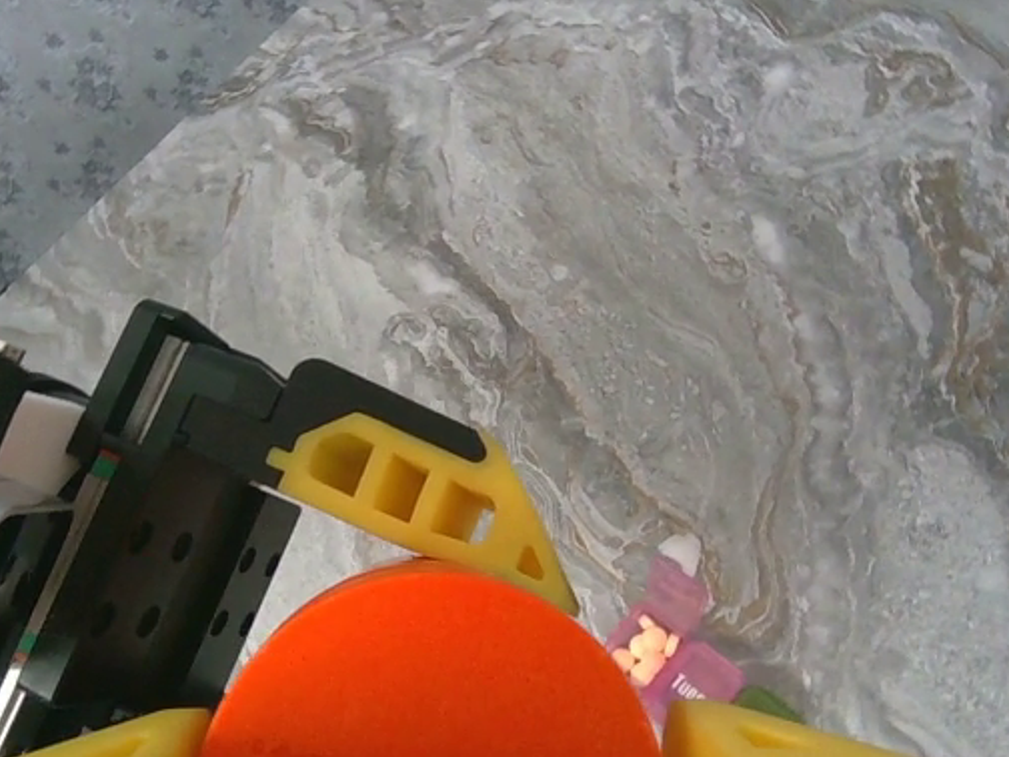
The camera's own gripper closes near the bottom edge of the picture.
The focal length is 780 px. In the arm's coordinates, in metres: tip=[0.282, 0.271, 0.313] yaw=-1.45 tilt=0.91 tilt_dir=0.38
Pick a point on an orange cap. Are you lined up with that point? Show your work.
Orange cap: at (433, 753)
Where the gripper would land if it went straight down: (442, 741)
Error right in the image ≈ 0.003 m
Error up in the image ≈ -0.002 m
Image right, in the arm's axes = (cos(yaw), sin(yaw)) = (cos(-1.45), sin(-1.45)) = (0.121, -0.993)
Image up, in the arm's axes = (-sin(yaw), cos(yaw)) = (0.993, 0.121)
Move = error right × image right + error up × image up = 0.003 × (0.121, -0.993) + (-0.002) × (0.993, 0.121) = (-0.002, -0.003) m
New position = tip + move = (0.282, 0.271) + (-0.002, -0.003) = (0.280, 0.268) m
Length of the move = √((-0.002)² + (-0.003)²) = 0.004 m
Lined up (within 0.02 m)? 0.004 < 0.02, so yes
